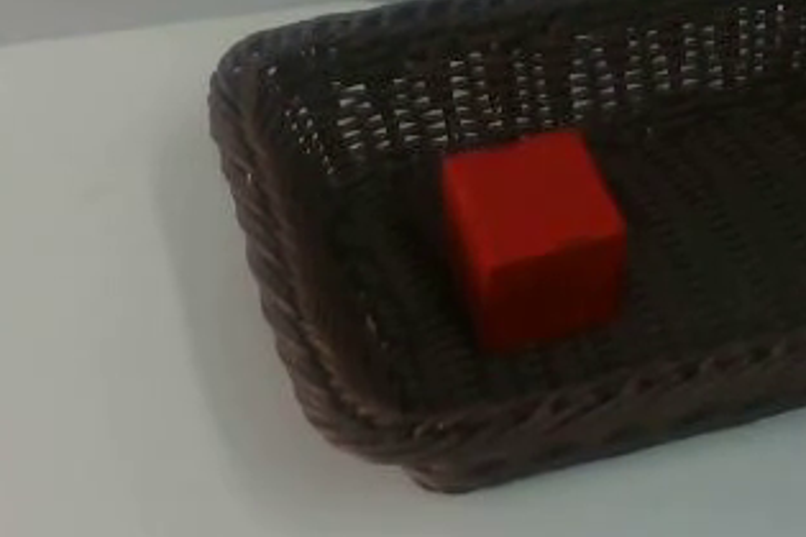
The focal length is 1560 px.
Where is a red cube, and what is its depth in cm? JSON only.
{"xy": [533, 236], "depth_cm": 51.1}
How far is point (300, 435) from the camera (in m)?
0.54
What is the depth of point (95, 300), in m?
0.56
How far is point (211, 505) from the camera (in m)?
0.52
